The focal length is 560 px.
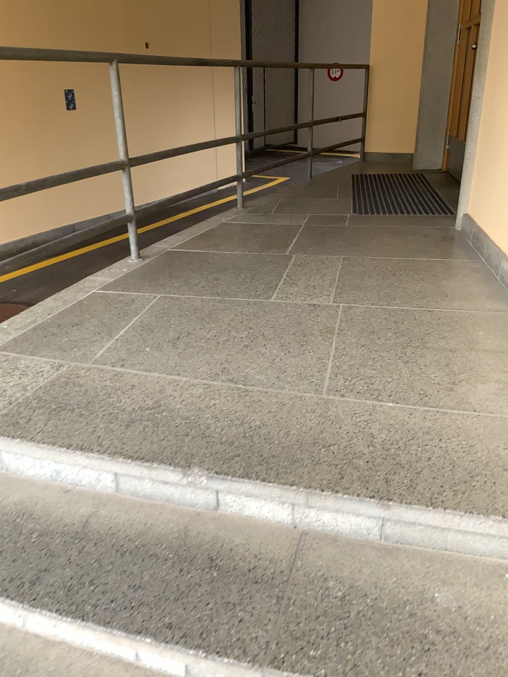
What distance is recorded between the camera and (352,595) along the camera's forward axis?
44.8 inches

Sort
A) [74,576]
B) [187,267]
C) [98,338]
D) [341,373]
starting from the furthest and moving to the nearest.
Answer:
[187,267] → [98,338] → [341,373] → [74,576]

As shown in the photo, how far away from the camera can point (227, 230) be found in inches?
131

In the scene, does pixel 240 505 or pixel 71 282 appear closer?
pixel 240 505

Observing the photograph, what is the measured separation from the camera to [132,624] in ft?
3.58

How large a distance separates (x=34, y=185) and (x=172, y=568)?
152cm

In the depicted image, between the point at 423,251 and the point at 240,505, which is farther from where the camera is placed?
the point at 423,251

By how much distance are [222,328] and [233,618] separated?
1.11m

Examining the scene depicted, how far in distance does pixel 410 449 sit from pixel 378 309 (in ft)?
3.00

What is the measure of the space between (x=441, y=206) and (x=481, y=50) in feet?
3.84

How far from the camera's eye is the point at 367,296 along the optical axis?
2.31 meters

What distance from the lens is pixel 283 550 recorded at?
4.10 ft

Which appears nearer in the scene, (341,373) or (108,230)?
(341,373)

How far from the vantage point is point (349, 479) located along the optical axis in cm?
126

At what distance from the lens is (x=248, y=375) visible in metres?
1.71

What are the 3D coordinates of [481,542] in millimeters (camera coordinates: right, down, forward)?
(489, 452, 1205)

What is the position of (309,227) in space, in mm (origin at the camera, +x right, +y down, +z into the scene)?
(340, -623, 3381)

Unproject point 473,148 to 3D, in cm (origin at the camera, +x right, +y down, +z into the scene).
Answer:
(120, -100, 307)

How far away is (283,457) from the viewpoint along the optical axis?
133 centimetres

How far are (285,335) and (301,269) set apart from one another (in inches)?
29.6

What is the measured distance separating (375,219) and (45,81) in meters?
2.13

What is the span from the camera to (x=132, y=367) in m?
1.78

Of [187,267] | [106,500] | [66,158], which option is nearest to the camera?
[106,500]
